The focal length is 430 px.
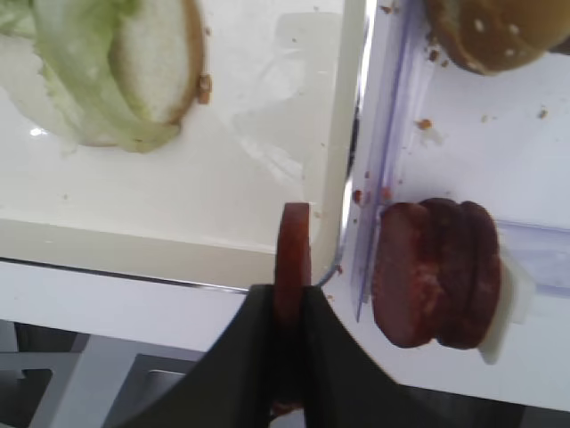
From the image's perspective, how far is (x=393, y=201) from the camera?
0.210m

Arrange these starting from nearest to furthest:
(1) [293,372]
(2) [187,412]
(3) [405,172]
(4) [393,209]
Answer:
(2) [187,412] → (1) [293,372] → (4) [393,209] → (3) [405,172]

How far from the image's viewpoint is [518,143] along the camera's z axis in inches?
7.67

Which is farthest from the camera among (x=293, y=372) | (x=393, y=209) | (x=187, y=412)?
(x=393, y=209)

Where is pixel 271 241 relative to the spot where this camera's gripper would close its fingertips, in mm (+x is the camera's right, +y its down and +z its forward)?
(-8, -12, 104)

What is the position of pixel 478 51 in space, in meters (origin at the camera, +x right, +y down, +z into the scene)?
(0.054, -0.042, 0.123)

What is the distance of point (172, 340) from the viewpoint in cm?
25.6

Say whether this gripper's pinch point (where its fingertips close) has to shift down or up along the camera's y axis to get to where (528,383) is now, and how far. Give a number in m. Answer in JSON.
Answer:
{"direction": "down", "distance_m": 0.067}

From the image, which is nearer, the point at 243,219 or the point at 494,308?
the point at 494,308

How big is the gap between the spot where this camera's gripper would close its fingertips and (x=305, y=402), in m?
0.024

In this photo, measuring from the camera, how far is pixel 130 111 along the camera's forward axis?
0.181 m

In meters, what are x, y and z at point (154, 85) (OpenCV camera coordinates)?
(-0.056, -0.049, 0.185)

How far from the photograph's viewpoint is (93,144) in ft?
0.642

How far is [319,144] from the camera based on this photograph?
0.663 feet

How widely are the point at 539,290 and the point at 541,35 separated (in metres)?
0.153

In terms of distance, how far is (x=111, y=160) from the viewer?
215 mm

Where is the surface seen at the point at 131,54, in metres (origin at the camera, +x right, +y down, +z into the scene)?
(-0.065, -0.060, 0.181)

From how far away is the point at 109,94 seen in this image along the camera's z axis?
172 millimetres

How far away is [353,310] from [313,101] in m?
0.114

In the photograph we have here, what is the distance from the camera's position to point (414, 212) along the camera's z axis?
17.3 cm

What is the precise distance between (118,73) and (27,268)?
0.139m

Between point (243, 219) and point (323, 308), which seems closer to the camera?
point (323, 308)

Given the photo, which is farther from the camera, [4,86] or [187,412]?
[4,86]

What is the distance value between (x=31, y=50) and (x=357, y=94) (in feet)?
0.440

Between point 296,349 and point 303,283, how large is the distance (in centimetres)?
1.5

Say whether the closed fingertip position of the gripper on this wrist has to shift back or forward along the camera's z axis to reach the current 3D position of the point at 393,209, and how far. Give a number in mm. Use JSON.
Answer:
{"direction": "forward", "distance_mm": 61}

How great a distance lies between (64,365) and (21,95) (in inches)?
15.20
